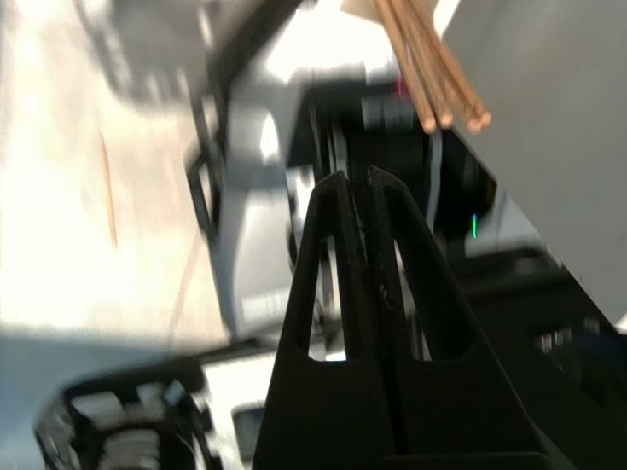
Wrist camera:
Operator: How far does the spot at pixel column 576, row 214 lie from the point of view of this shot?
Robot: 23.9 centimeters
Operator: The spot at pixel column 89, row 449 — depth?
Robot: 42.8 centimeters
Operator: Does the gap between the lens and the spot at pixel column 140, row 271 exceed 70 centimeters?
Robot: yes
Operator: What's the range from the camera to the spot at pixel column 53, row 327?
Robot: 120.9 centimeters
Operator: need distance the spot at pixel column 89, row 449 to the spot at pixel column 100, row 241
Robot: 73.2 centimeters
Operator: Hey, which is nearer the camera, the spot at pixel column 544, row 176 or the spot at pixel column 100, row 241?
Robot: the spot at pixel column 544, row 176
